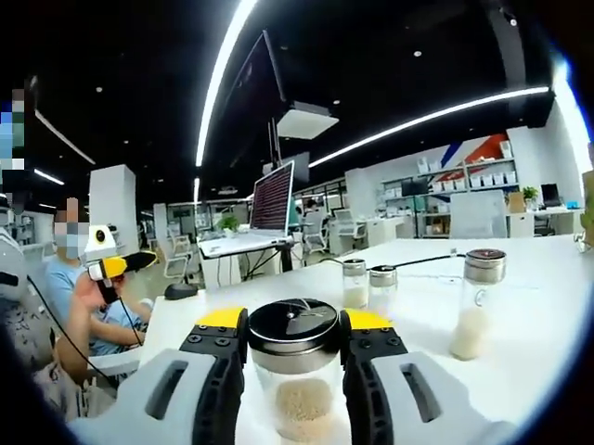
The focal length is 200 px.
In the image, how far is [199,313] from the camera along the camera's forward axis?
0.346m

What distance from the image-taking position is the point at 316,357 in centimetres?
7.9

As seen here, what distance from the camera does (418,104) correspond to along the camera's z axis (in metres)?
2.766

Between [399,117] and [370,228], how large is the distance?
252.0 centimetres

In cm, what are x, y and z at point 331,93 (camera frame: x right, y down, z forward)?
(60.9, -216.4, 272.2)

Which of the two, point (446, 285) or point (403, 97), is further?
point (403, 97)

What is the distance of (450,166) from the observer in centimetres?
371.6

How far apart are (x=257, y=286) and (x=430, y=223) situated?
17.339 feet

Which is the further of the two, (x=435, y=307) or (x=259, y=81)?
(x=259, y=81)

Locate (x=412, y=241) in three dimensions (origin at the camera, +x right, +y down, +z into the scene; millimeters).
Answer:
(633, 104, 920)

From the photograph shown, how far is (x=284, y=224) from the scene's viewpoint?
1.960 ft

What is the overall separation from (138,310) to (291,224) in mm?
1550

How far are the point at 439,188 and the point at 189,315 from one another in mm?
5486

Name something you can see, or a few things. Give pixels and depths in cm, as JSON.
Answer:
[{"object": "seasoning bottle", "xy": [297, 375], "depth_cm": 7.7}]

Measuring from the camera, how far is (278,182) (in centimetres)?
67.8

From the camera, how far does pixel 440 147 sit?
3951mm

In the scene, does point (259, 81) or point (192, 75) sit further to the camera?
point (192, 75)

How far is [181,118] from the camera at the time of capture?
2.680 meters
